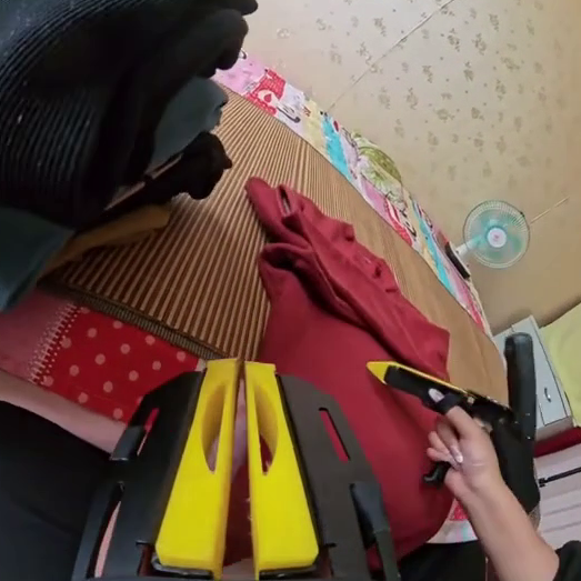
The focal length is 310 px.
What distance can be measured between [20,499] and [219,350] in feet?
0.91

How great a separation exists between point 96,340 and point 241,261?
0.888 feet

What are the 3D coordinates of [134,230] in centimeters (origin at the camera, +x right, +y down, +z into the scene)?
(-19.2, -8.4, 37.0)

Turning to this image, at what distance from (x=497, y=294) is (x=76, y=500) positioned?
3469 mm

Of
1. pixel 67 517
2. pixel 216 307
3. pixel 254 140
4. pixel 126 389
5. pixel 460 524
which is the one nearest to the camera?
pixel 67 517

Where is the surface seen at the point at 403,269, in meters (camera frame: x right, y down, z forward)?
(0.437, -0.094, 1.200)

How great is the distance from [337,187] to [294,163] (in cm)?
23.0

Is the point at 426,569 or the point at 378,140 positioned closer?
the point at 426,569

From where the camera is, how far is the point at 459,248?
2294mm

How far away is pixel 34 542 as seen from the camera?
0.469 ft

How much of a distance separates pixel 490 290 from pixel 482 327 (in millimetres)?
1246

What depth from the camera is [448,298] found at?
59.60 inches

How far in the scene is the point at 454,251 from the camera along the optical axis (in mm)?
2256

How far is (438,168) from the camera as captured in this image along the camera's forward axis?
2.21 metres

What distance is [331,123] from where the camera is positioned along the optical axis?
1915 millimetres

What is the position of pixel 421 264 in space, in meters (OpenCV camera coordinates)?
(0.617, -0.140, 1.451)

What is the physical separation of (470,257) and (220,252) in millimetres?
2286

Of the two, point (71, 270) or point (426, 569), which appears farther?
point (426, 569)

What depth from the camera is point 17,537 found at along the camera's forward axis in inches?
5.34

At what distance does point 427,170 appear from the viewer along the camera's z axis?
2.23 metres

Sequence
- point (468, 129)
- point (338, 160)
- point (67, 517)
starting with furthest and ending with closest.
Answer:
point (468, 129)
point (338, 160)
point (67, 517)

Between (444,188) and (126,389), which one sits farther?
(444,188)

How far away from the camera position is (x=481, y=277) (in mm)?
2729
